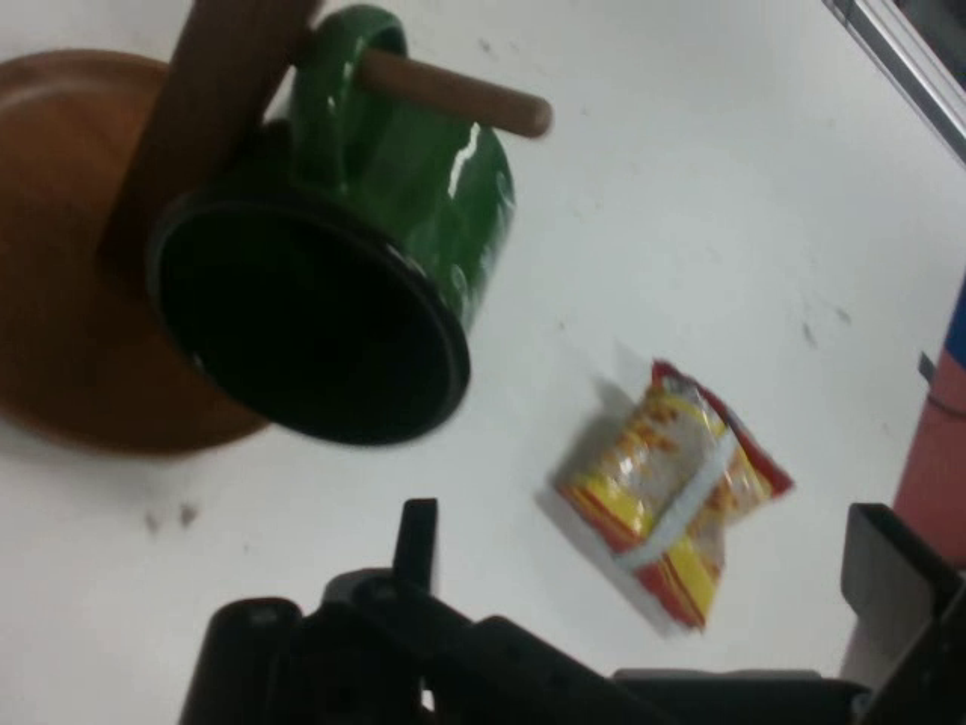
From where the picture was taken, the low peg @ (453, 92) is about 209 mm away.
